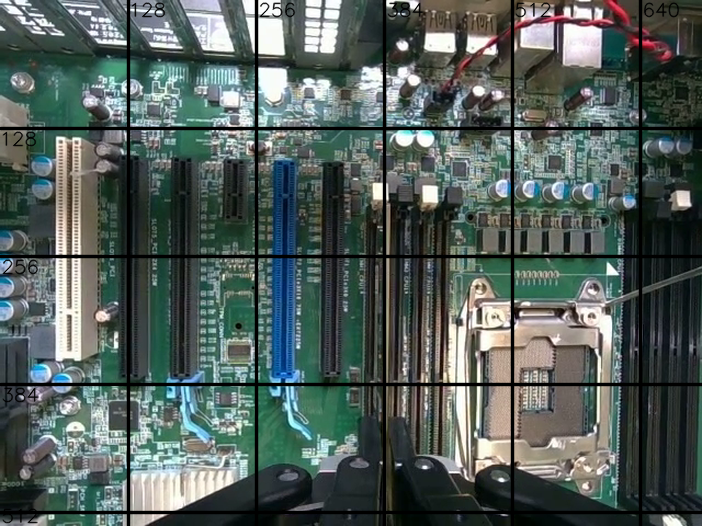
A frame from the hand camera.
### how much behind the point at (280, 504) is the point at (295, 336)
The additional distance from the camera to the point at (295, 336), beyond the point at (280, 504), is 0.104 m.

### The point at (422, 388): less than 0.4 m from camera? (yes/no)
Yes.

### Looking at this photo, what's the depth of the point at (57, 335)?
The distance between the lens and the point at (57, 335) is 0.165 m.

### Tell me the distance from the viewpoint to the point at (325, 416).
Seen from the camera, the point at (325, 416) lies at a depth of 0.192 m.

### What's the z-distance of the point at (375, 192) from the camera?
The point at (375, 192) lies at roughly 0.174 m from the camera.

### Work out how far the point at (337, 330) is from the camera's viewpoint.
In camera coordinates, the point at (337, 330) has a depth of 0.188 m.

